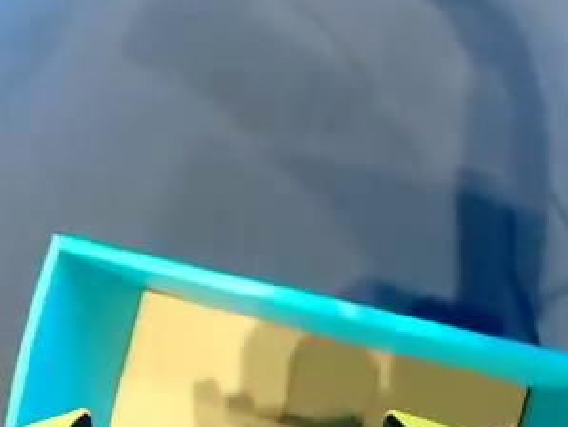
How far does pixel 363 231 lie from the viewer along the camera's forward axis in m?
0.35

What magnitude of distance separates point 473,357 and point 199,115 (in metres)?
0.33

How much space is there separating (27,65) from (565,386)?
710 mm

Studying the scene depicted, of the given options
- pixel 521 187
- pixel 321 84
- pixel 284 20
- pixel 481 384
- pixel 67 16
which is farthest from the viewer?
pixel 67 16

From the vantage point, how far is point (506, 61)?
1.345 feet

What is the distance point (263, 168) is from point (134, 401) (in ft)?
0.79

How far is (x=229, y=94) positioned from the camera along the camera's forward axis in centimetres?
40.9

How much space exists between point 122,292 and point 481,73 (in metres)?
0.43

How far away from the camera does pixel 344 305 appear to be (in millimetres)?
191

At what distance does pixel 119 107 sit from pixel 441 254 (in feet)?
1.20

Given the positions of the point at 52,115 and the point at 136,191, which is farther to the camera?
the point at 52,115

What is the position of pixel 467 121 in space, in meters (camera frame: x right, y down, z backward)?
(0.192, -0.100, -0.383)

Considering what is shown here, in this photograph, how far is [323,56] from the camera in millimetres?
419

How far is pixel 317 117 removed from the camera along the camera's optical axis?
0.39 m

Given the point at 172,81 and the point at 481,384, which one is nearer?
the point at 481,384

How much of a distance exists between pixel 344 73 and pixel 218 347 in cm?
30.1

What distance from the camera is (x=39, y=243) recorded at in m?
0.37

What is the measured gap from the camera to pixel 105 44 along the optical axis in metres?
0.46

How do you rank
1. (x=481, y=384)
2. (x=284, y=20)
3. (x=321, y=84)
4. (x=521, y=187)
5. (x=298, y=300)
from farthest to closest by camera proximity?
(x=284, y=20)
(x=321, y=84)
(x=521, y=187)
(x=481, y=384)
(x=298, y=300)

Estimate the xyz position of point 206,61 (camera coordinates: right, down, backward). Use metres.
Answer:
(-0.083, -0.173, -0.428)

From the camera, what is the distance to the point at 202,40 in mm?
441

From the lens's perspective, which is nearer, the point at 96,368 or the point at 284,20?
the point at 96,368

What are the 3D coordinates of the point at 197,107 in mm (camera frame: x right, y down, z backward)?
(-88, -112, -407)
